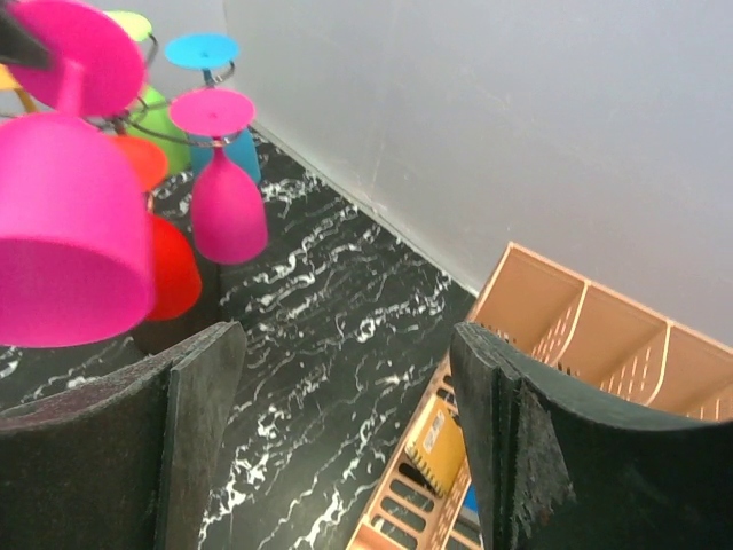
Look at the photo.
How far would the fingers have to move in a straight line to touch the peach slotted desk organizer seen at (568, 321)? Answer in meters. Around 0.334 m.
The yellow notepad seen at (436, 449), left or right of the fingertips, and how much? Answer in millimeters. Right: 92 mm.
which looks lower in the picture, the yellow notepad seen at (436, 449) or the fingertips The yellow notepad seen at (436, 449).
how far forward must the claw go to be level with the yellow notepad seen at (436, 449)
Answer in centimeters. Around 10.0 cm.
